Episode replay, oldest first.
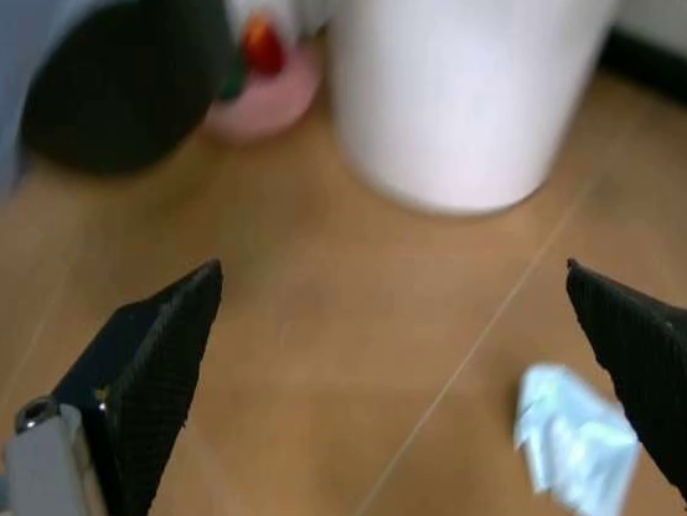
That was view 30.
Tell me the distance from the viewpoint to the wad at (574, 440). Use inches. 13.0
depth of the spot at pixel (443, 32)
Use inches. 15.6
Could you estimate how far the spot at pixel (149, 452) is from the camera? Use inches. 3.2
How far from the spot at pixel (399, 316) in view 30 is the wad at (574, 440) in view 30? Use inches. 7.3
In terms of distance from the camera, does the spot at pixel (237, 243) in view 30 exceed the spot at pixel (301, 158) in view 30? Nope
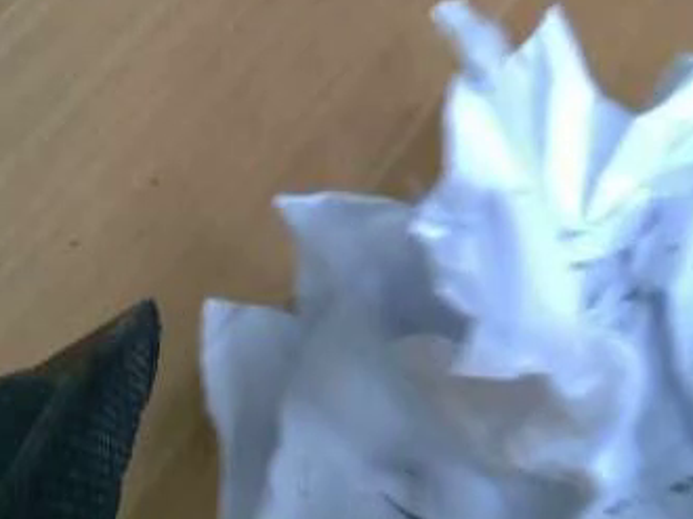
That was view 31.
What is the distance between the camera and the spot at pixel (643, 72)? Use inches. 8.6
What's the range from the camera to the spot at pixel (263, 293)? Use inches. 7.9
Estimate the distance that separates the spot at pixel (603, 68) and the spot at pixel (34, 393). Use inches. 7.6
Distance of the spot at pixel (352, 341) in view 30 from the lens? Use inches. 16.6
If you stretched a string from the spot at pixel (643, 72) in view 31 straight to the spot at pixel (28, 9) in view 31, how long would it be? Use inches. 8.5
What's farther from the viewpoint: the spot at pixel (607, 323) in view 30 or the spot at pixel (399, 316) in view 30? spot at pixel (399, 316) in view 30
